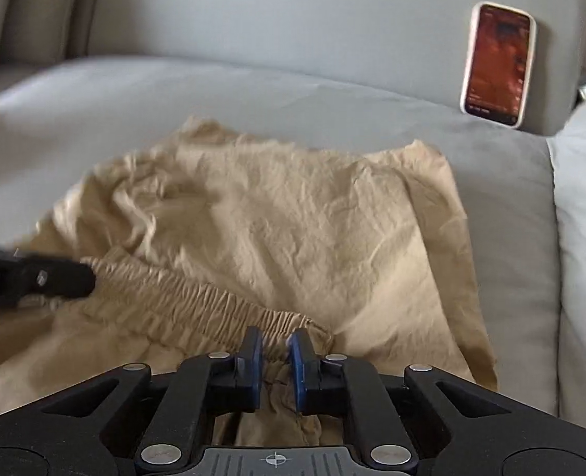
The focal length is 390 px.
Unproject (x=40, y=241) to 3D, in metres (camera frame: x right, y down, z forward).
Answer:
(-0.120, 0.000, 0.158)

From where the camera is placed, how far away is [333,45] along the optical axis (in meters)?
0.473

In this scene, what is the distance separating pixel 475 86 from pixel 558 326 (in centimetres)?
33.1

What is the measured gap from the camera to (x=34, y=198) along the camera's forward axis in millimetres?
242

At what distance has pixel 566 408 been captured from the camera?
0.489 feet

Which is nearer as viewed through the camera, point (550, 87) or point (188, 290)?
point (188, 290)

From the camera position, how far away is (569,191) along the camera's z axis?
29.1 centimetres

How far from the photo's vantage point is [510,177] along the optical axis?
0.297 m

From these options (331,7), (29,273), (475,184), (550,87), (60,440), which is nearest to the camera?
(60,440)

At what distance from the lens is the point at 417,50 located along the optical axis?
432 mm

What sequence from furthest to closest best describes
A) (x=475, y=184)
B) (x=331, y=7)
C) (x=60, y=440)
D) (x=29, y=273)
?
(x=331, y=7), (x=475, y=184), (x=29, y=273), (x=60, y=440)

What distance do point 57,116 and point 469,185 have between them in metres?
0.416

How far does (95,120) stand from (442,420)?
39.3 centimetres

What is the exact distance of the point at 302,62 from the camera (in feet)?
1.627

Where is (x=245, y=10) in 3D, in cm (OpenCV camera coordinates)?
(-6.7, -33.8, 50.3)

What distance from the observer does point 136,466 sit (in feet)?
0.165

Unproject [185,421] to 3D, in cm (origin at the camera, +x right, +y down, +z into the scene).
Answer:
(-1.9, 3.2, 6.2)

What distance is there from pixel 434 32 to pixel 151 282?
1.485ft

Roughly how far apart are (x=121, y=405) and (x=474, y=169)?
313 millimetres

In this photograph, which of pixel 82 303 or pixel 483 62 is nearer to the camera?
pixel 82 303

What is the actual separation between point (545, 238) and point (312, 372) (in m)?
0.236

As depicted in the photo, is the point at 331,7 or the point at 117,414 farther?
the point at 331,7

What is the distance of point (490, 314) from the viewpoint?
0.622 ft
